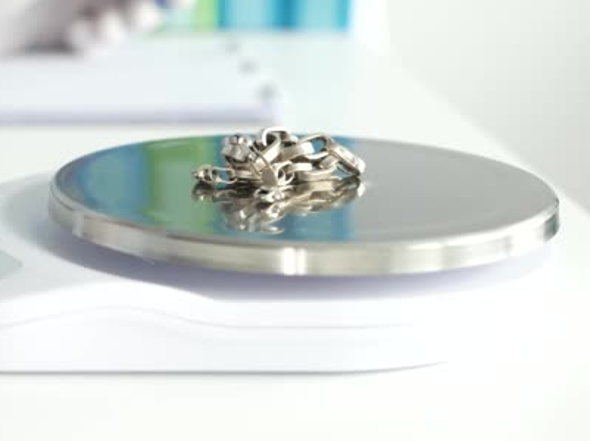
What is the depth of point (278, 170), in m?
0.639
